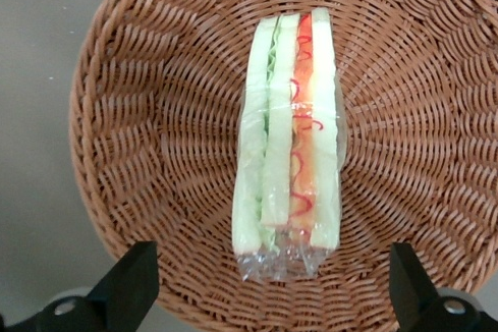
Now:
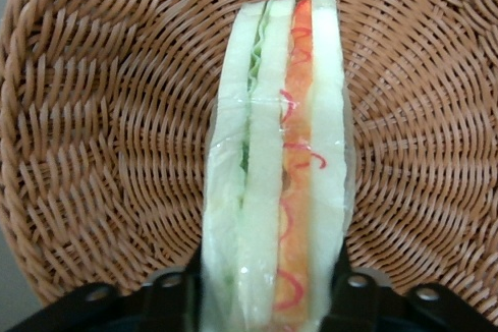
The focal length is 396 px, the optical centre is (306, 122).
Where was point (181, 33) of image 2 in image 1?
[213, 41]
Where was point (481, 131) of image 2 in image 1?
[442, 115]
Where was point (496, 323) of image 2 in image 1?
[455, 261]
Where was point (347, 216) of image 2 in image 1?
[339, 161]
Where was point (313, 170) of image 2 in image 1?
[314, 131]
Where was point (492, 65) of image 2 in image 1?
[449, 64]
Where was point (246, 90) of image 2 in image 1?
[266, 79]
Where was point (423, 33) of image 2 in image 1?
[396, 40]
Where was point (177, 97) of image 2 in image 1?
[209, 90]
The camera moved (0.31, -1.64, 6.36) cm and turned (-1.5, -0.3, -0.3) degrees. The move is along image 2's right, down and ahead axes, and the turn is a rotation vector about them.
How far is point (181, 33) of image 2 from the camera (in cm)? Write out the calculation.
Same point in image 1: (213, 41)
Lens distortion: small
Without the rotation = (213, 41) rotated by (1.5, 0.3, 0.3) degrees = (215, 30)
Disparity in x = 215 − 181 = 34 px
Pixels from centre = 215 − 306 = -91 px
Depth = (focal length × move right − pixels from centre × move ahead) / disparity = (396 × 0.31 − (-91) × 6.36) / 34 = (122.76 − (-578.76)) / 34 = 701.52 / 34 = 20.6 cm
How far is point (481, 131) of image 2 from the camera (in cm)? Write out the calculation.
Same point in image 1: (442, 115)
Lens distortion: small
Without the rotation = (442, 115) rotated by (1.5, 0.3, 0.3) degrees = (444, 105)
Disparity in x = 444 − 481 = -37 px
Pixels from centre = 444 − 306 = 138 px
Depth = (focal length × move right − pixels from centre × move ahead) / disparity = (396 × 0.31 − 138 × 6.36) / (-37) = (122.76 − 877.68) / (-37) = -754.92 / (-37) = 20.4 cm
